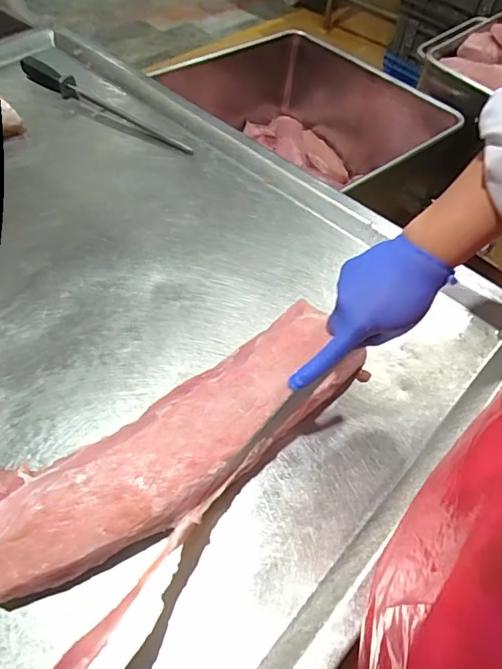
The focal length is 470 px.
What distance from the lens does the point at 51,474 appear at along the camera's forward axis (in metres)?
0.45

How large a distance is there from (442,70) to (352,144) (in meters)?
0.33

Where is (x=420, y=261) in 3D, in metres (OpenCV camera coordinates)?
(0.150, -0.065, 0.414)

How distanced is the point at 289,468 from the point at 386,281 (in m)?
0.23

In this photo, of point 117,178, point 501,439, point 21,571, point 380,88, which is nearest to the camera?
point 501,439

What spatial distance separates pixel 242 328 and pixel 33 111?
0.61m

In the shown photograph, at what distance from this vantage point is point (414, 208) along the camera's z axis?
1.59 m

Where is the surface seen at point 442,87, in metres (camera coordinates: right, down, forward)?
(0.566, -0.729, 1.384)

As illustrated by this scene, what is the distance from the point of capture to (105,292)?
0.64 metres

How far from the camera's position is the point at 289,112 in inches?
64.62

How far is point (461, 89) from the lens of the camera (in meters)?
1.38

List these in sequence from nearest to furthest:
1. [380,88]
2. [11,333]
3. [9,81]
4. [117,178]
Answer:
[11,333]
[117,178]
[9,81]
[380,88]

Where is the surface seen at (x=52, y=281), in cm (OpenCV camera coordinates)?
(-27.3, -7.3, 64.5)

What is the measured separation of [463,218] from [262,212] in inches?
15.27

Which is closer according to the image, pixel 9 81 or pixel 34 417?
pixel 34 417

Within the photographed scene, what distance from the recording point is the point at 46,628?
0.42 meters

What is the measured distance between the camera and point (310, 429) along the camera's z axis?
542 millimetres

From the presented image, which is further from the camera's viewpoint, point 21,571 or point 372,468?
point 372,468

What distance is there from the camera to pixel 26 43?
96.8cm

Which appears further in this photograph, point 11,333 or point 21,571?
point 11,333

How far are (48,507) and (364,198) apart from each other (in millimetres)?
1422

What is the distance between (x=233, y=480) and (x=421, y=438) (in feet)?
0.75

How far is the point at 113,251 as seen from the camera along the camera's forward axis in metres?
0.67
